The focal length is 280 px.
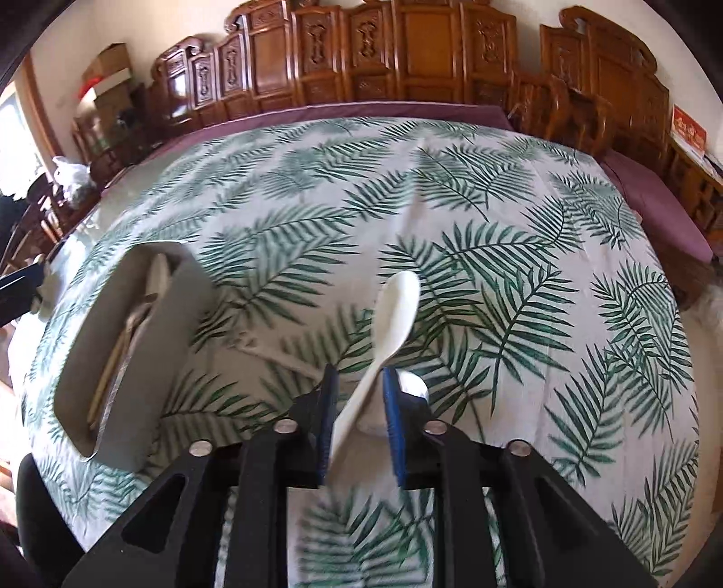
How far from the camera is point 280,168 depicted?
1.223 feet

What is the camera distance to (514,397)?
0.158 metres

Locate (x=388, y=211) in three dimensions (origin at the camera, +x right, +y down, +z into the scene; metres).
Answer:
(0.030, -0.098, 0.279)

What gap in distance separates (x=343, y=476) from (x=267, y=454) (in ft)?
0.337

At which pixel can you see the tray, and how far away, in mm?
(181,317), 197 mm

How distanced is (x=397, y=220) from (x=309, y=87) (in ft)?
3.728

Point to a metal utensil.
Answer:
(414, 387)

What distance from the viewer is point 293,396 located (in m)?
0.178

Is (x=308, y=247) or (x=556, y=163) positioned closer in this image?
(x=308, y=247)

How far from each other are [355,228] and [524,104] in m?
0.825

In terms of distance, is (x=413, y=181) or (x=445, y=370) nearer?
(x=445, y=370)

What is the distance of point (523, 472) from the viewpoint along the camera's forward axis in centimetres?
5.5

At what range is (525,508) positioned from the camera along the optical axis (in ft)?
0.142

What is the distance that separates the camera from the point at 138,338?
15.2 centimetres

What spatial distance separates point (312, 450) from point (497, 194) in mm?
323

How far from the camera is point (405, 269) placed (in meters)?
0.228

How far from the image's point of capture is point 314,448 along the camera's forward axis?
7.4 centimetres

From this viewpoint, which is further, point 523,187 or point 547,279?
point 523,187

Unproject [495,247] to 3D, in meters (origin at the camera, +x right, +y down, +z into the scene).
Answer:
(0.127, -0.054, 0.234)

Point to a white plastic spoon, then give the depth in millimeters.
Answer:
[398,312], 187 millimeters
